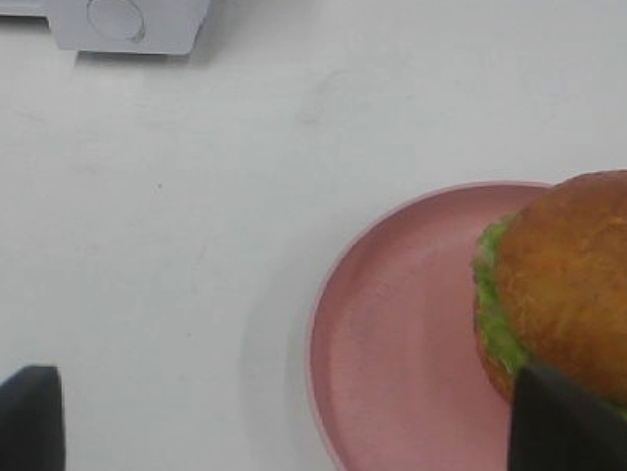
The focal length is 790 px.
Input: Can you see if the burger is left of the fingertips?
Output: no
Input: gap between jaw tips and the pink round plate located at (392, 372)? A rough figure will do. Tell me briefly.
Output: I'd put it at 27 cm.
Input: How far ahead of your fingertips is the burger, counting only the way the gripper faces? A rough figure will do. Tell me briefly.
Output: The burger: 17 cm.
